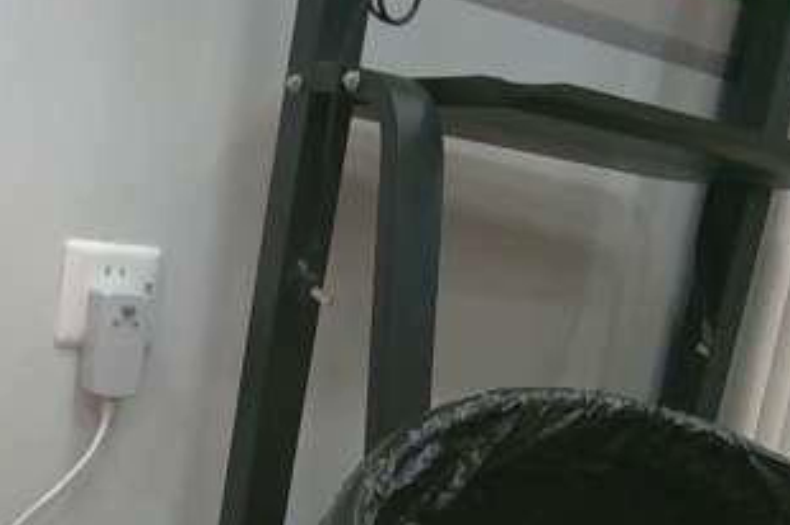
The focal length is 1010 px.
width of the plug? Give it in inches. Answer in JSON.
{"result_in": 2}
How long is the plug? Give it in inches. Answer in JSON.
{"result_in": 3}
What distance is the wall outlet from the camera at? Give it in inches. Answer in JSON.
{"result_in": 32}
Distance from the plug at pixel (118, 317) to the wall outlet at pixel (95, 266)? Give it in inches. Answer in JSON.
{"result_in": 2}
